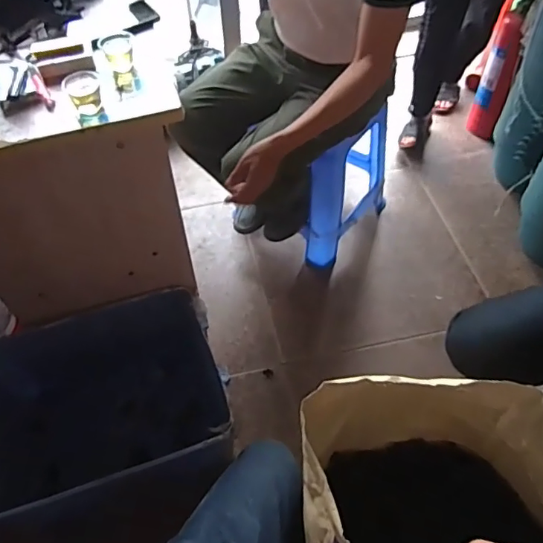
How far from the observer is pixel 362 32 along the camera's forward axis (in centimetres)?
87.2

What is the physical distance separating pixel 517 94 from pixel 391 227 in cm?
51.2

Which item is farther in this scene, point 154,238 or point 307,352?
point 307,352

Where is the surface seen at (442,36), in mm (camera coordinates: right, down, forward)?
(505, -709, 1530)

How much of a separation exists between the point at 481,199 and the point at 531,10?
54.0cm

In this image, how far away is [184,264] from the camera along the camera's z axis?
3.538ft

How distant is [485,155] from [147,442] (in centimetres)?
138.4

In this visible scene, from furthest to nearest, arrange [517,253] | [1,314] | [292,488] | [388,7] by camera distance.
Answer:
[517,253]
[1,314]
[388,7]
[292,488]

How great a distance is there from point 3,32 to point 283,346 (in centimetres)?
94.7

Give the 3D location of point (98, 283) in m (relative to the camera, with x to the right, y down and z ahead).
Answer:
(-0.384, 0.024, 1.069)

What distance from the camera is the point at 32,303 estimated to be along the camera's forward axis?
3.553 ft

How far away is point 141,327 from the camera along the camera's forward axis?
1279 millimetres

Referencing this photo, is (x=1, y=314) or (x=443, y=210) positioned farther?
(x=443, y=210)

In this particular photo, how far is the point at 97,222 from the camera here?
93.6 cm

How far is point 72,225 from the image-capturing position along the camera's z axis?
3.056 feet

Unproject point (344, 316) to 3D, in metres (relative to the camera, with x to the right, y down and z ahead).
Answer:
(0.196, 0.123, 1.396)

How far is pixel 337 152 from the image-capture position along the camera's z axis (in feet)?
3.98

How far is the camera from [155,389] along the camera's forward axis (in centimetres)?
127.7

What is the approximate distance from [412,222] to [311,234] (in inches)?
15.23

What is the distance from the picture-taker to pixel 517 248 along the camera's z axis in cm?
154.6

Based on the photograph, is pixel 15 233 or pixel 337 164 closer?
pixel 15 233

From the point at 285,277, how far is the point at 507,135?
0.78 metres

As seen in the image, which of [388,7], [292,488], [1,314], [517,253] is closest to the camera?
[292,488]
